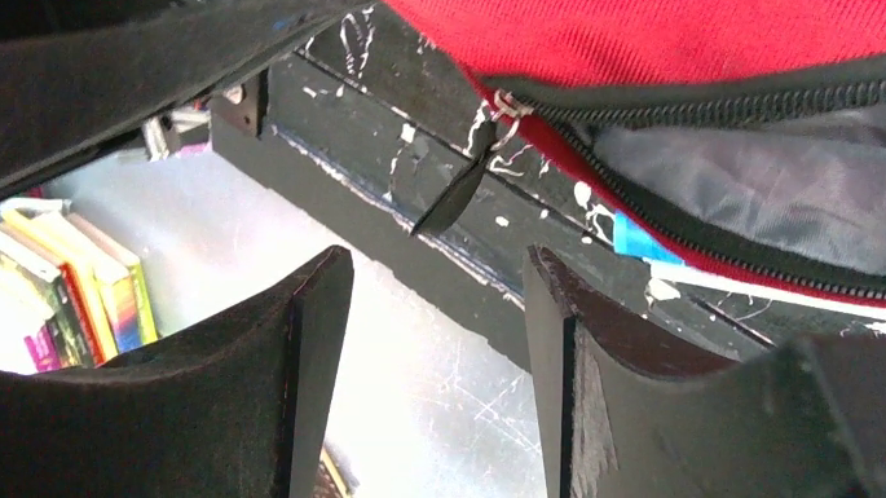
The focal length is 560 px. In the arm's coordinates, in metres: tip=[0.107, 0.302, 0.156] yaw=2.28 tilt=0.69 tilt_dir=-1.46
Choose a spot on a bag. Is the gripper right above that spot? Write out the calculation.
Bag: at (731, 38)
Going straight down, the gripper lands at: (620, 104)
Error right in the picture ≈ 0.056 m
Error up in the picture ≈ 0.061 m
Picture right, in the arm's axes = (cos(yaw), sin(yaw)) = (cos(2.28), sin(2.28)) = (-0.651, 0.759)
Picture up, in the arm's axes = (-sin(yaw), cos(yaw)) = (-0.759, -0.651)
Move = error right * picture right + error up * picture up = 0.056 * (-0.651, 0.759) + 0.061 * (-0.759, -0.651) = (-0.083, 0.003) m
New position = tip + move = (0.107, 0.302) + (-0.083, 0.003) = (0.024, 0.305) m
Distance to move = sqrt((-0.083)^2 + 0.003^2) = 0.083 m
Lined up (within 0.02 m)? 0.083 >= 0.02, so no
